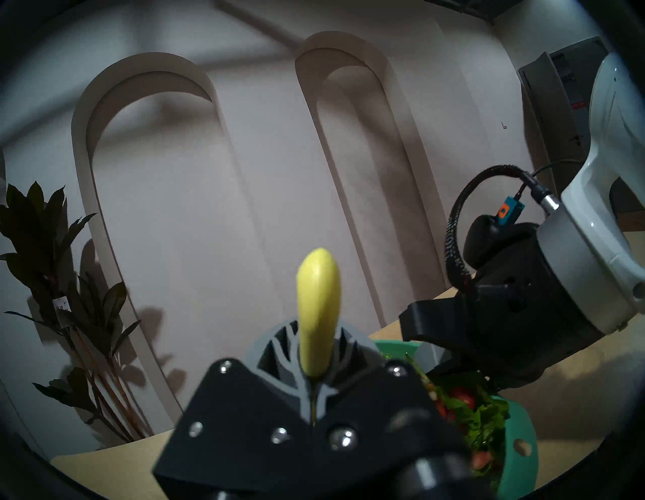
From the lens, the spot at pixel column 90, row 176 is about 1.13 meters away.
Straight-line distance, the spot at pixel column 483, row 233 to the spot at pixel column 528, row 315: 0.08 meters.
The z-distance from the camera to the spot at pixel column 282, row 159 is 1.35 meters.
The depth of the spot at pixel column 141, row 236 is 1.26 meters.
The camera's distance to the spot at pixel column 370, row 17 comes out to 1.62 meters.
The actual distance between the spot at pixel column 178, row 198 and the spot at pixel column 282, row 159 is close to 0.63 meters.
